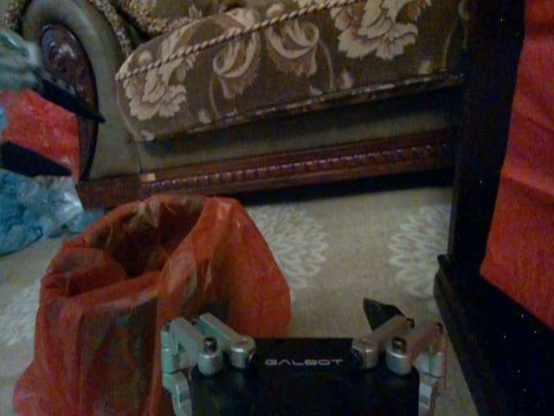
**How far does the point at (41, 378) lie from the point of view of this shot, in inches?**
roughly 11.7 inches

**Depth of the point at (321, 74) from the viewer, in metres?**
roughly 0.717 metres

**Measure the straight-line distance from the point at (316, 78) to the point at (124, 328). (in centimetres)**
roughly 61.4 centimetres

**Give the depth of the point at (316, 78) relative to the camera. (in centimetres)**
roughly 72.1 centimetres

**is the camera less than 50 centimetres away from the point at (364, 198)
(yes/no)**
no

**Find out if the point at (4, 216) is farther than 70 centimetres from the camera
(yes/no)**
yes

